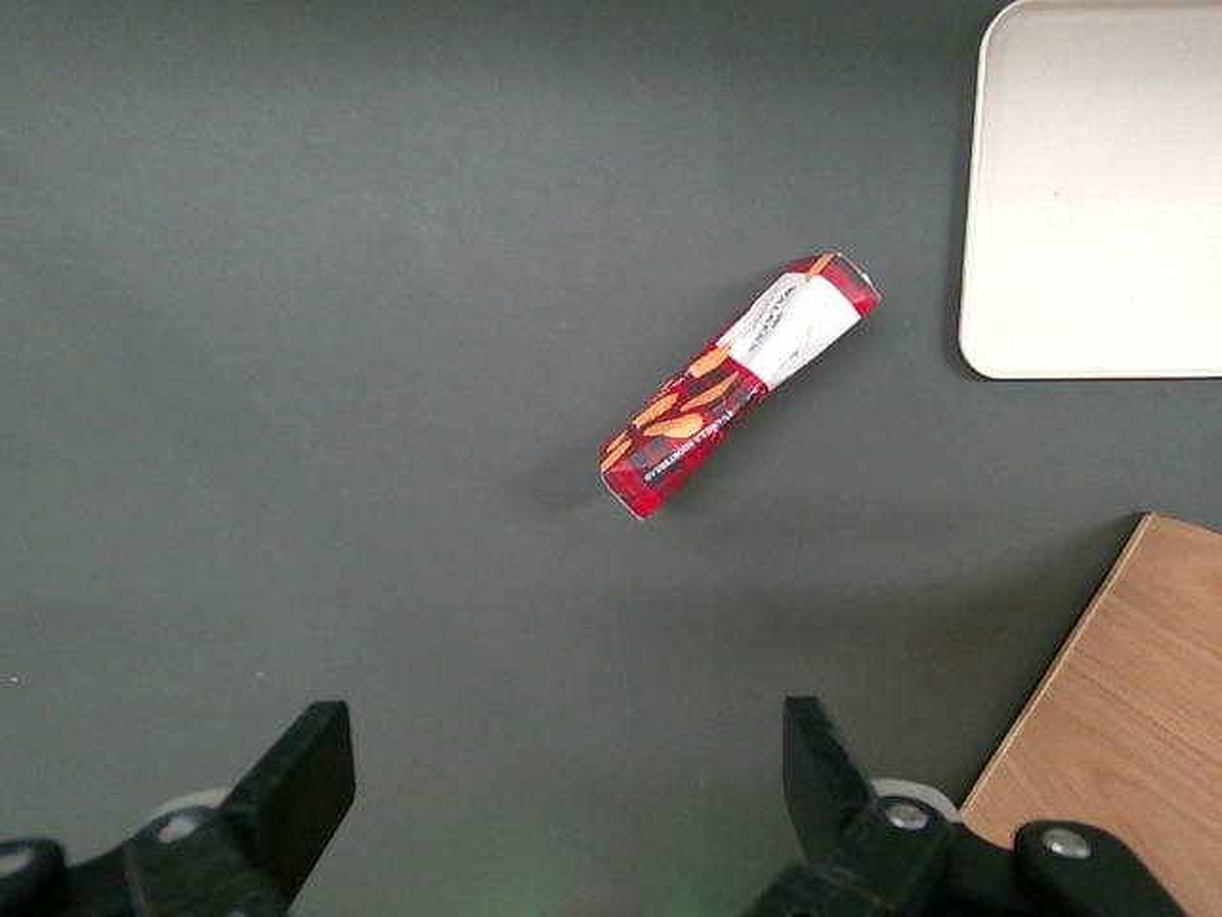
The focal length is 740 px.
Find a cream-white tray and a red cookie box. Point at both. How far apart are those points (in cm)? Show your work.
Cream-white tray: pixel (1096, 193), depth ~ 54.4 cm
Red cookie box: pixel (736, 384), depth ~ 48.0 cm
Gap in the image plane ~ 31.5 cm
Depth gap = 54.4 - 48.0 = 6.4 cm
Distance = sqrt(gap in the image plane**2 + depth gap**2) = sqrt(31.5**2 + 6.4**2) = 32.1 cm
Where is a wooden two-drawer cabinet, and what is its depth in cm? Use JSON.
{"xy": [1125, 726], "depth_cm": 52.2}
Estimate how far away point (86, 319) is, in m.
0.572
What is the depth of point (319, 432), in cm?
58.8
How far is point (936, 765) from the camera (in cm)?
63.8
